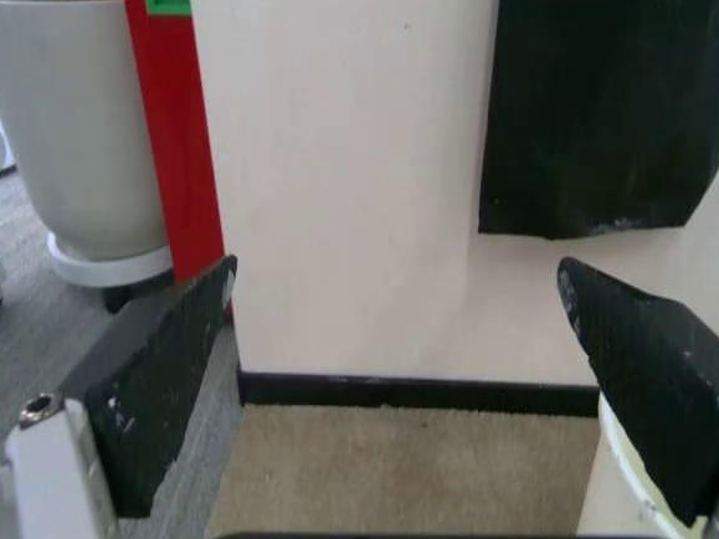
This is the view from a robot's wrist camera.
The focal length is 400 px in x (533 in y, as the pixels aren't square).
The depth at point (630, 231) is 59.3 centimetres.
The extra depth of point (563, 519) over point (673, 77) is 14.3 centimetres.
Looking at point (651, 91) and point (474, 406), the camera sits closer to point (651, 91).
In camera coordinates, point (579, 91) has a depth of 47.0 centimetres.
